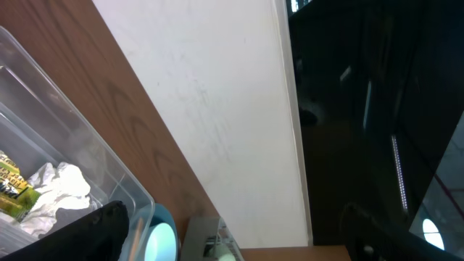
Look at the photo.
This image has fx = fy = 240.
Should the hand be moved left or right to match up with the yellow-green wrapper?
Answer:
left
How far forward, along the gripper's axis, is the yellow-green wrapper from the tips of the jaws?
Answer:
5.7 in
